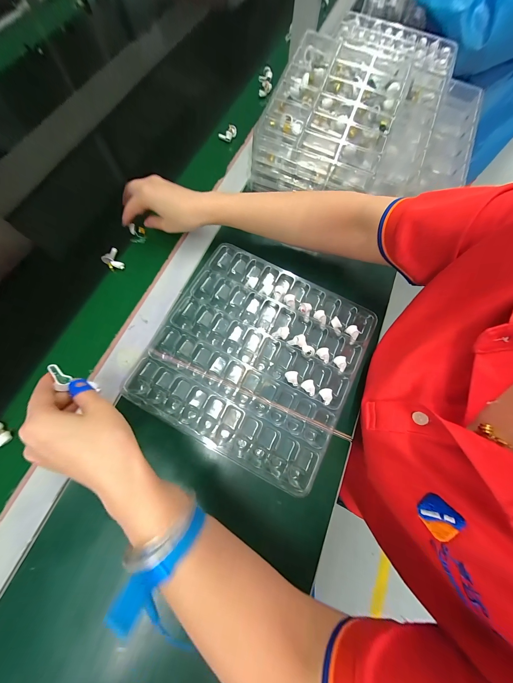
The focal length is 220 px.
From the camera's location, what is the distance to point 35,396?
0.19 meters

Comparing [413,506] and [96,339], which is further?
[96,339]

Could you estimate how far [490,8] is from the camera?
470mm

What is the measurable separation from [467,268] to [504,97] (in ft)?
2.77

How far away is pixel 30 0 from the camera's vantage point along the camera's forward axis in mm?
533

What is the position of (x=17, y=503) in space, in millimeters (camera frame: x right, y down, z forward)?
(-266, 180, 243)

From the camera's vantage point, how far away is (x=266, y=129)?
319 millimetres

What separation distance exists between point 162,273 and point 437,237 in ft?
1.14

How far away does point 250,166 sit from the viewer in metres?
0.34

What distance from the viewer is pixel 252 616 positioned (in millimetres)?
168

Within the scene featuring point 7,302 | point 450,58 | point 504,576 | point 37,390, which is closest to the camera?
point 504,576

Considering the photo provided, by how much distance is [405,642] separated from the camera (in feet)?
0.46

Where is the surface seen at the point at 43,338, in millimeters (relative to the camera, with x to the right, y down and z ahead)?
(-414, -6, 426)

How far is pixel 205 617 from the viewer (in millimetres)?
160

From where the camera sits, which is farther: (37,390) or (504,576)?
(37,390)

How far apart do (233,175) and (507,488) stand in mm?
501

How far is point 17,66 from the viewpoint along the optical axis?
2.054 ft

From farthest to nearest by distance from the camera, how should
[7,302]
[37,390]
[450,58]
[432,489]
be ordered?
[450,58]
[7,302]
[37,390]
[432,489]

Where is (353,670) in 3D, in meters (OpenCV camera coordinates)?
(0.060, 0.203, 0.134)

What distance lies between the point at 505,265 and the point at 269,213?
0.24m

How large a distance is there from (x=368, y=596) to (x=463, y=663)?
556mm

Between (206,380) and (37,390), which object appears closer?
(37,390)

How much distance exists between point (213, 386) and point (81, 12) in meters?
1.11
